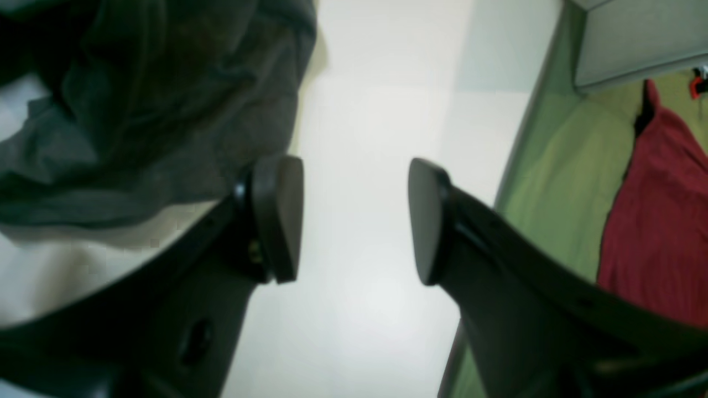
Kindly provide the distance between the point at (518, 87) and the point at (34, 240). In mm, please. 453
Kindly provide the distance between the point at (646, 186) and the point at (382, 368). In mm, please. 481
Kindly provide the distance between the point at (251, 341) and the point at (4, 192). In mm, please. 186
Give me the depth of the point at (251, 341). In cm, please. 24.5
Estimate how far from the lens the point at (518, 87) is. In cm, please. 35.0
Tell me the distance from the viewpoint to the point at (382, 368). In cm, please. 29.2
